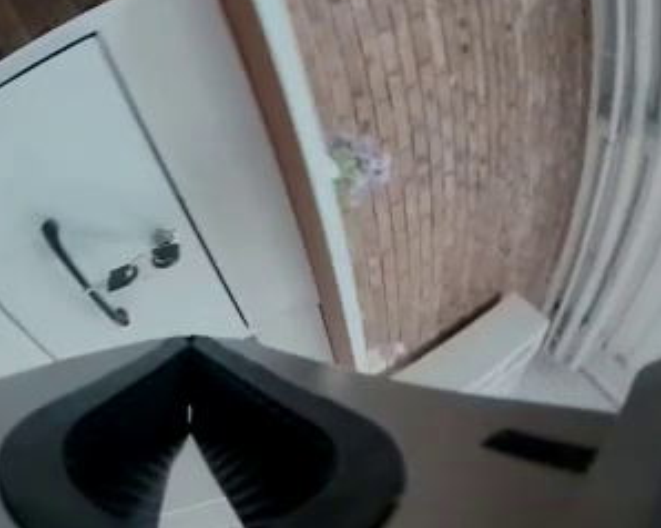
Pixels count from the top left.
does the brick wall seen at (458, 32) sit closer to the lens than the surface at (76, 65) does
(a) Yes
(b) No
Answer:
b
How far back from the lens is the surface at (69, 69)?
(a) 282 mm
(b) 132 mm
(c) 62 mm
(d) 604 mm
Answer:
b
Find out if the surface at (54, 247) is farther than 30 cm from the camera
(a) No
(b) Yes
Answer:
a
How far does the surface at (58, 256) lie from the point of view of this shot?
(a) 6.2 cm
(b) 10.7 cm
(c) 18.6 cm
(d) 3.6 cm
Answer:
c
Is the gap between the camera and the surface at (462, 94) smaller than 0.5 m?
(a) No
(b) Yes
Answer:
a
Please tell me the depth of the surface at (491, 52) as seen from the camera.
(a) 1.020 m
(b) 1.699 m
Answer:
a
